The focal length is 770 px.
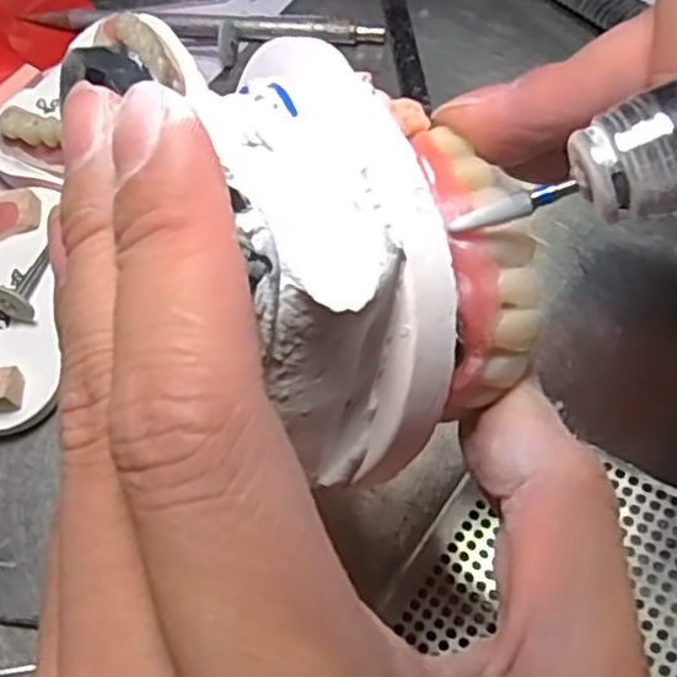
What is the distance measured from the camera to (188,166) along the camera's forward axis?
90 millimetres

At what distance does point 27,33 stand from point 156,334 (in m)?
0.257

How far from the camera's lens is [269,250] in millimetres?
98

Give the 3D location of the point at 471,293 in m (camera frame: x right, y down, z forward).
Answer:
(0.020, -0.007, 0.123)

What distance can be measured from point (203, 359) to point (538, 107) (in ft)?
0.253

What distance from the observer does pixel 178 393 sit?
0.257 ft

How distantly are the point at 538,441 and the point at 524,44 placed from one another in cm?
20.5

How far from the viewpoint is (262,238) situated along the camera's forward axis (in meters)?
0.098

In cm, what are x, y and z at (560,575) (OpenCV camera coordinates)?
(3.2, 3.4, 12.1)

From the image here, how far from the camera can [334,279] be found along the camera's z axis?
10.0cm

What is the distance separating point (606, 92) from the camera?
5.09 inches

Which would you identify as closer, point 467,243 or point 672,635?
point 467,243

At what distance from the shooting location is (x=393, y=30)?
28.0 cm

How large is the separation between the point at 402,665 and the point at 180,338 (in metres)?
0.043

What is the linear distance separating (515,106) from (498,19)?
7.51 inches

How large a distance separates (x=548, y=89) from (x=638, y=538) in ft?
0.414

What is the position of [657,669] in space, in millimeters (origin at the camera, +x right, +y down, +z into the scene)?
(70, 73, 190)

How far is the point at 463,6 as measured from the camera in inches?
11.58

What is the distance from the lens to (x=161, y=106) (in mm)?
93
